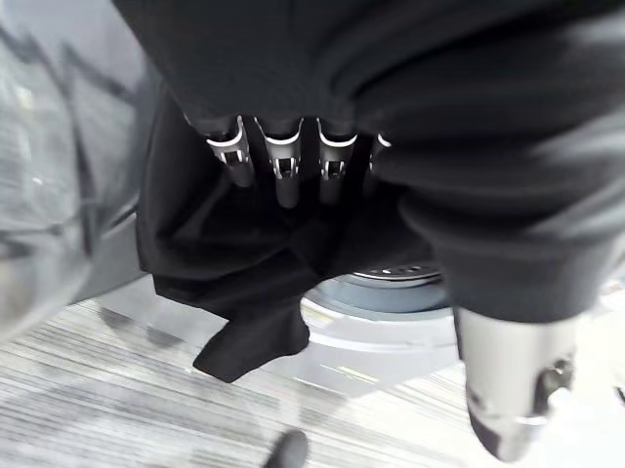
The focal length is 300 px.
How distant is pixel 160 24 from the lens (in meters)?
0.061

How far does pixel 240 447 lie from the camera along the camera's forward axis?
584 mm

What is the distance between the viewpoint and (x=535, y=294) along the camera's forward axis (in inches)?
2.89

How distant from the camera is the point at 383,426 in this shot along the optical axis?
0.753 meters

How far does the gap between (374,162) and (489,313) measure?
0.168 feet

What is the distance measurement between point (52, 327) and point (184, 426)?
0.279 m

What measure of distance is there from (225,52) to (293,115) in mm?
20

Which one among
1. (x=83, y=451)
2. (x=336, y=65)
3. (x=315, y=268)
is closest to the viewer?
(x=336, y=65)

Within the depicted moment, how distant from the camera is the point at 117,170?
207 mm

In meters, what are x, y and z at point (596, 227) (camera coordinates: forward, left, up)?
(0.062, -0.057, 0.005)

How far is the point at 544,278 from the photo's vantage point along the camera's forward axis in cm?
7.0

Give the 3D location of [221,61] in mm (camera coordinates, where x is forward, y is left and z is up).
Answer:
(67, 21, 42)

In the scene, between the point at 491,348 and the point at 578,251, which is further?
the point at 491,348

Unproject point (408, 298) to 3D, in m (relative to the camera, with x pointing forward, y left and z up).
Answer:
(0.432, -0.127, -0.066)

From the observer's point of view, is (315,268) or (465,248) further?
(315,268)

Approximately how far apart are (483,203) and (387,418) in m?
0.832

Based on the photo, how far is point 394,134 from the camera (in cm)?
6.9

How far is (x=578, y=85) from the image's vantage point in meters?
0.047

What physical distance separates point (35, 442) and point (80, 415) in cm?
6.0

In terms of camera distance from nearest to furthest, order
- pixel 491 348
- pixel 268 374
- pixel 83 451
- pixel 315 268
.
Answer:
pixel 491 348
pixel 315 268
pixel 83 451
pixel 268 374

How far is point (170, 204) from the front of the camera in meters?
0.151

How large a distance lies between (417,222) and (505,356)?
4.5cm

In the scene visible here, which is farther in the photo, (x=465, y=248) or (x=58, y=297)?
(x=58, y=297)
